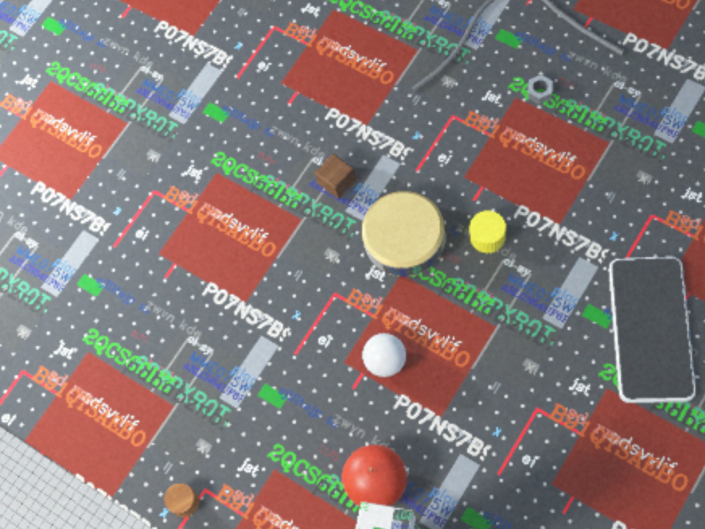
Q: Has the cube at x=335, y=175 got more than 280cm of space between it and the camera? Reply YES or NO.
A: NO
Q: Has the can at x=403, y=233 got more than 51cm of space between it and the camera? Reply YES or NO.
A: YES
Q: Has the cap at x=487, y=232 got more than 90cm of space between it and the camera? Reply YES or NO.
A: YES
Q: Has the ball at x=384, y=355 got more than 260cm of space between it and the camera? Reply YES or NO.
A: NO
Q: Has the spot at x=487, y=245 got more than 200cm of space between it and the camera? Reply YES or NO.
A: NO
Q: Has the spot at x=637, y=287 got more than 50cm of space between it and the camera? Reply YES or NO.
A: YES
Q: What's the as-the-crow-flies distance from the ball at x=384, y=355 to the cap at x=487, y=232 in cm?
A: 17.0
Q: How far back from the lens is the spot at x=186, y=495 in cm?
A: 115.2
